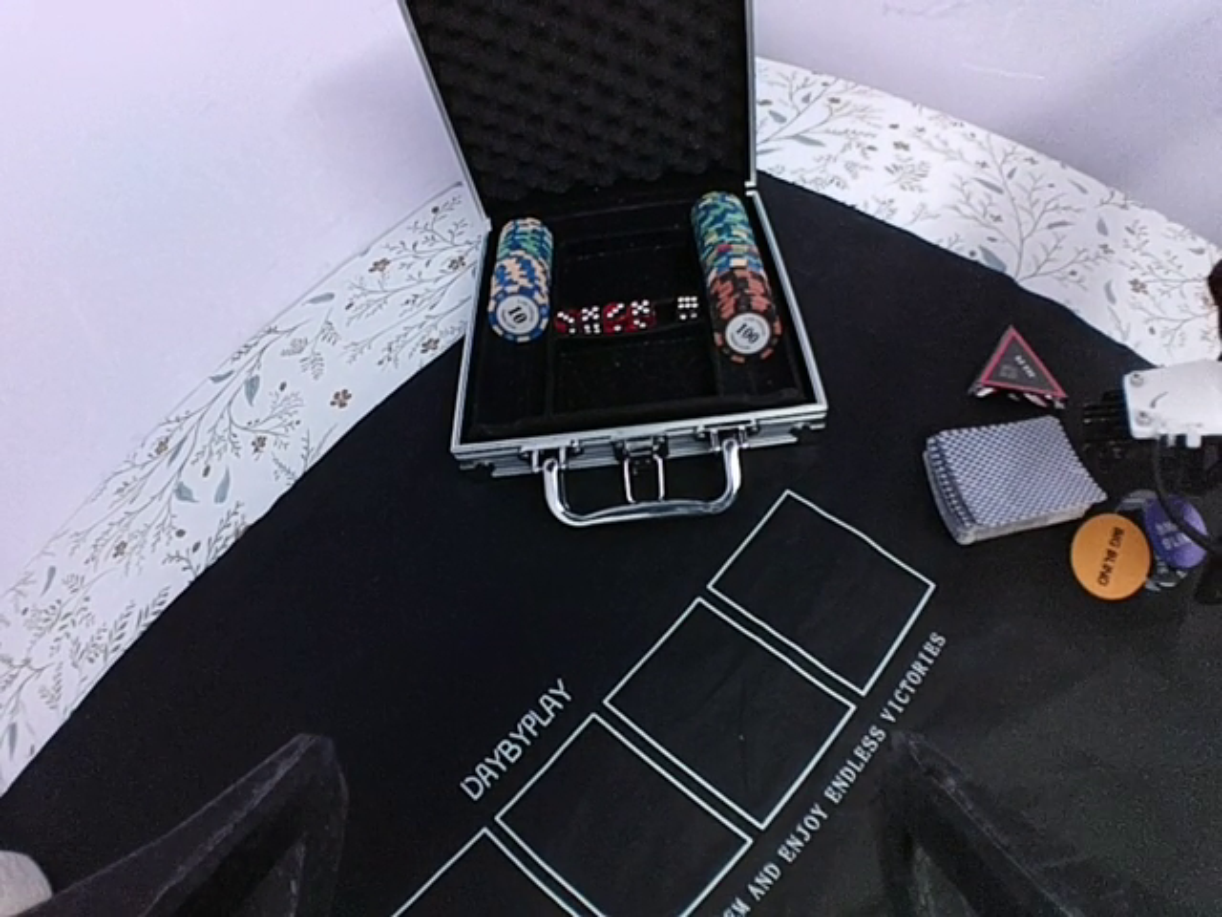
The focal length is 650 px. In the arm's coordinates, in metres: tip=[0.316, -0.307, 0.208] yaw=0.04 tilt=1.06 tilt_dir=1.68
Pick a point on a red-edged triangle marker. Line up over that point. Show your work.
Red-edged triangle marker: pixel (1016, 371)
Where the gripper would land: (668, 824)
Offset right in the picture ≈ 0.233 m
Offset up in the picture ≈ 0.227 m
Picture right, in the arm's axes = (cos(yaw), sin(yaw)) = (cos(0.04), sin(0.04)) = (0.999, 0.040)
Picture up, in the arm's axes = (-sin(yaw), cos(yaw)) = (-0.040, 0.999)
Move = offset right · picture right + offset up · picture up = 0.233 · (0.999, 0.040) + 0.227 · (-0.040, 0.999) = (0.224, 0.236) m
Goal = tip + move = (0.316, -0.307) + (0.224, 0.236) = (0.540, -0.071) m
Length of the move = √(0.224² + 0.236²) = 0.325 m
Lined up already (within 0.02 m)? 0.325 ≥ 0.02, so no
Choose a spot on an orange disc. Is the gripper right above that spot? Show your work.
Orange disc: pixel (1110, 554)
Where the gripper would land: (668, 824)
Offset right in the picture ≈ 0.248 m
Offset up in the picture ≈ 0.099 m
Picture right, in the arm's axes = (cos(yaw), sin(yaw)) = (cos(0.04), sin(0.04)) = (0.999, 0.040)
Picture up, in the arm's axes = (-sin(yaw), cos(yaw)) = (-0.040, 0.999)
Move = offset right · picture right + offset up · picture up = 0.248 · (0.999, 0.040) + 0.099 · (-0.040, 0.999) = (0.244, 0.109) m
Goal = tip + move = (0.316, -0.307) + (0.244, 0.109) = (0.560, -0.198) m
Length of the move = √(0.244² + 0.109²) = 0.267 m
Lined up (within 0.02 m)? 0.267 ≥ 0.02, so no
